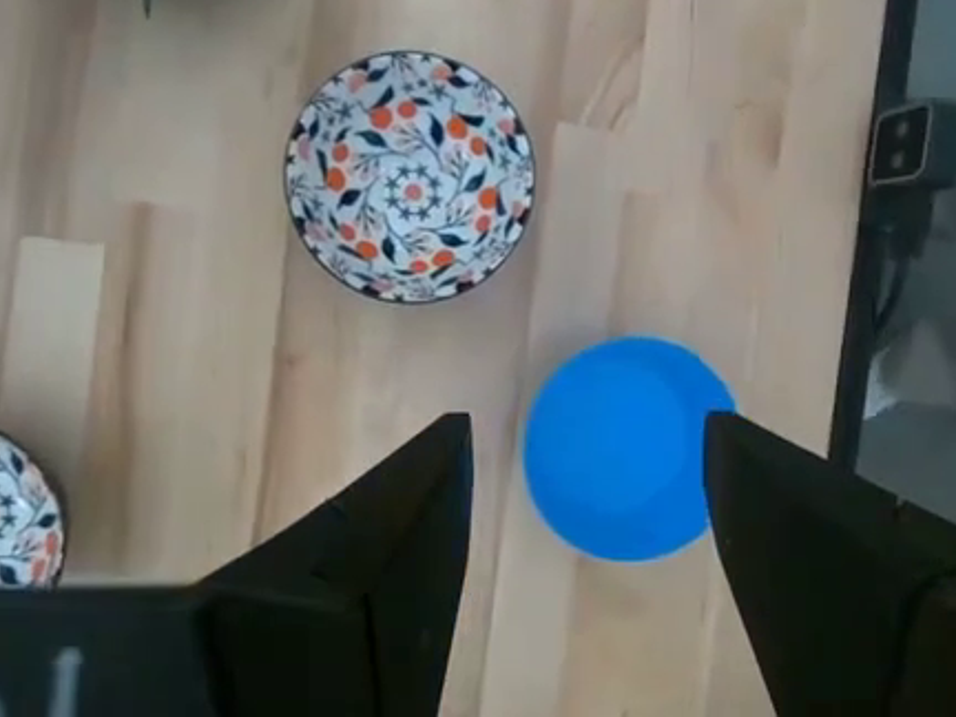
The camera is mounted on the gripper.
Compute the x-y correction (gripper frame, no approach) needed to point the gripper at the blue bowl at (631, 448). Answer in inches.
right 1.9 inches and down 6.1 inches
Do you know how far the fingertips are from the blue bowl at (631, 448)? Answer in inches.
around 12.5 inches
